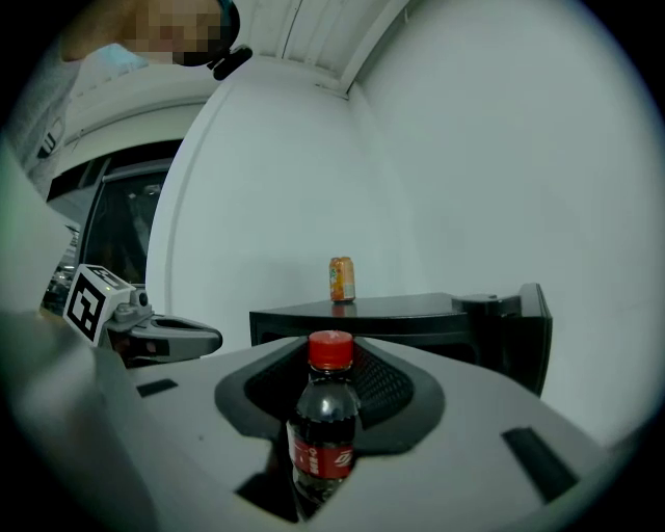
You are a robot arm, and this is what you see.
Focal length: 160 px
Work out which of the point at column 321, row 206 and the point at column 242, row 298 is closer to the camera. the point at column 242, row 298
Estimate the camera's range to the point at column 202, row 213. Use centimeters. 49.9 cm
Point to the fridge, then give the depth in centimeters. no fridge visible
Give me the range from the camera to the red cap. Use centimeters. 9.6 cm
